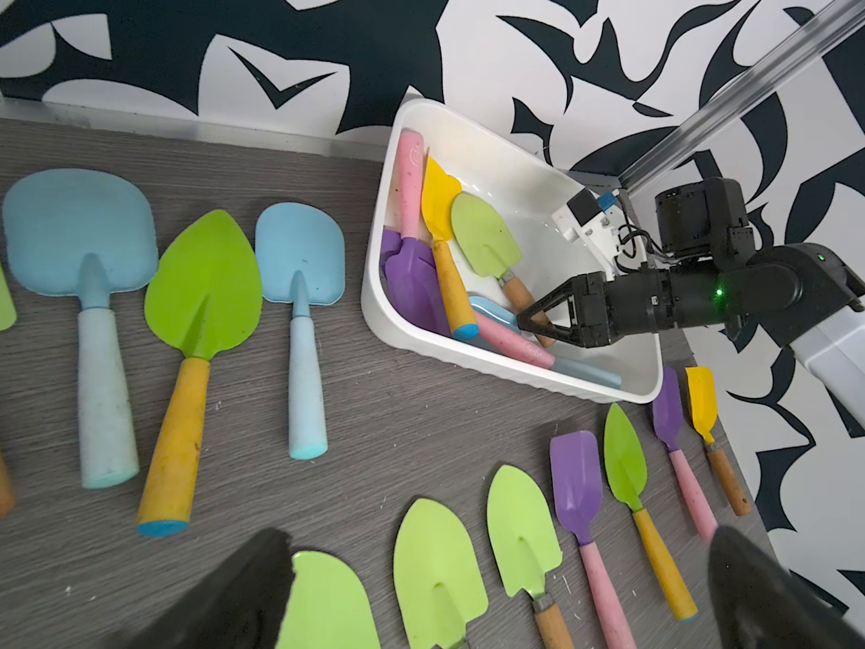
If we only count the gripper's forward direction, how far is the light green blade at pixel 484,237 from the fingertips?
About 412 millimeters

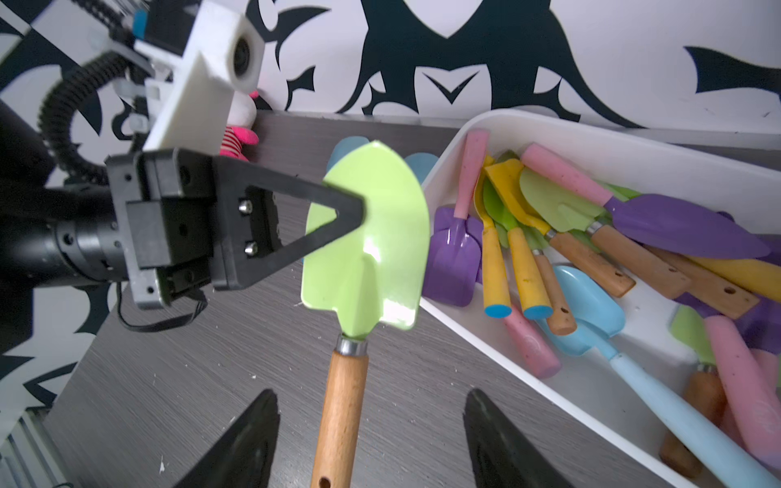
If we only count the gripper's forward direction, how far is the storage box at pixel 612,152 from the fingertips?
About 244 millimeters

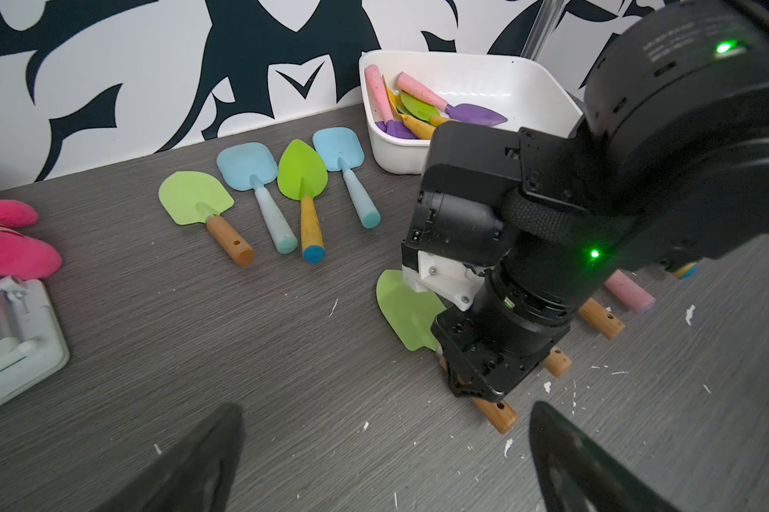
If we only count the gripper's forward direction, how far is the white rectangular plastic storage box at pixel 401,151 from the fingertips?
About 359 millimeters

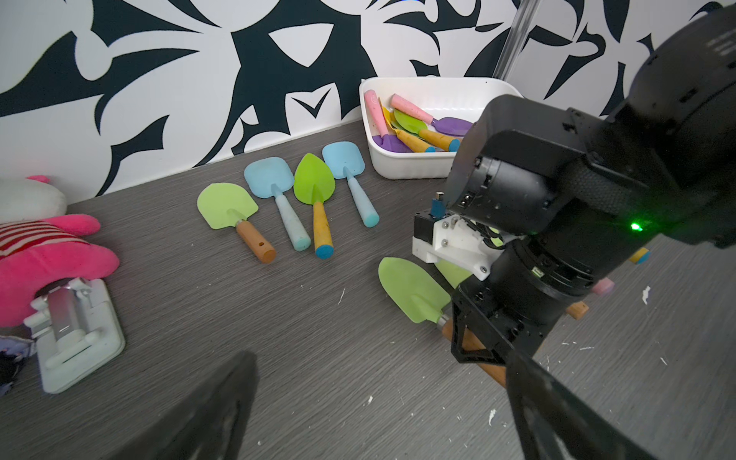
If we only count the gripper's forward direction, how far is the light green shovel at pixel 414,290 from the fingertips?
About 196 millimeters

